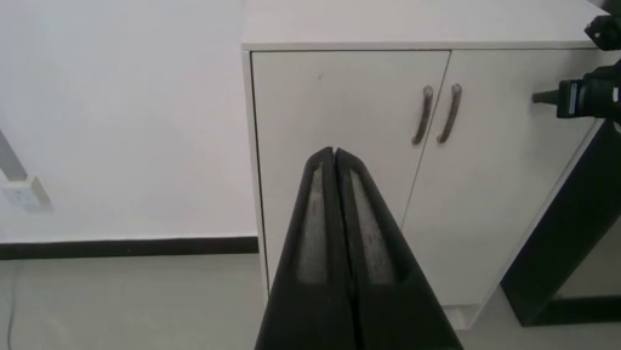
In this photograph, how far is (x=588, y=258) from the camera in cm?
96.2

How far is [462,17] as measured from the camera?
24.32 inches

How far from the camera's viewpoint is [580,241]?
3.100ft

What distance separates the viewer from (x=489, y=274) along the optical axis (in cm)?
97.0

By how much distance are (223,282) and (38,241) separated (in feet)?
1.964

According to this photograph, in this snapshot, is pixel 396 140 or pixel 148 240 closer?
pixel 396 140

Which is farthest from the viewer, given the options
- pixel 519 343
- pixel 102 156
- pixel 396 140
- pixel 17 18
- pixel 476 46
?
pixel 519 343

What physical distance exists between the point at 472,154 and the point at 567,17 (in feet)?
0.836

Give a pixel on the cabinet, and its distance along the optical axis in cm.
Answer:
[402,28], 57.6 cm

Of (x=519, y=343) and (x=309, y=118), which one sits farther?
(x=519, y=343)

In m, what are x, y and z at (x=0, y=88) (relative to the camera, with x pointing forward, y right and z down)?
(0.879, -0.704, -0.197)

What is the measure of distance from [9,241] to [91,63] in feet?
2.425

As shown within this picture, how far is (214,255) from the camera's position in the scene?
130.7 centimetres

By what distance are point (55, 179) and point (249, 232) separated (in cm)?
56.7

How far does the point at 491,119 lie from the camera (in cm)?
65.1

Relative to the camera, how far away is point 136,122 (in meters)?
0.963

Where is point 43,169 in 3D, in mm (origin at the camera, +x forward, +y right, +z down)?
(1037, -715, -15)

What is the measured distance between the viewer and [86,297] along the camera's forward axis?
1191mm
